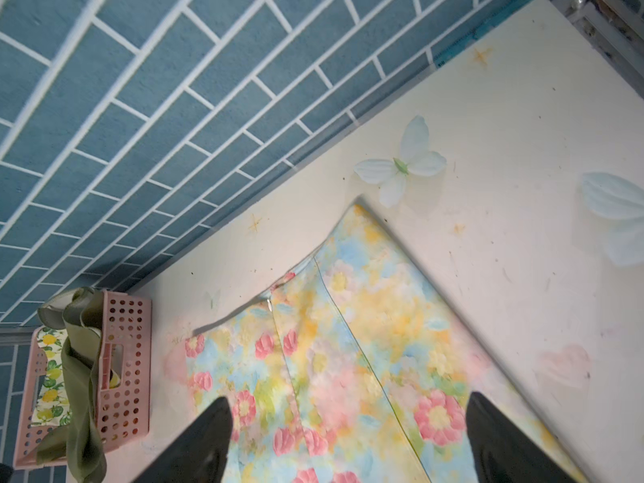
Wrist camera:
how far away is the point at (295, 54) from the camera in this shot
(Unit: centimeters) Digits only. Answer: 32.3
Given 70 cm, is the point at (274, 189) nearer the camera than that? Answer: yes
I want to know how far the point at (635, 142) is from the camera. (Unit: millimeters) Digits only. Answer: 221
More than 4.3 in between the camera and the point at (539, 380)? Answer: yes
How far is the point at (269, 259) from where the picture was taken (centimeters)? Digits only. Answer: 43.5
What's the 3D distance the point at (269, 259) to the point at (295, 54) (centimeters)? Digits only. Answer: 25.8
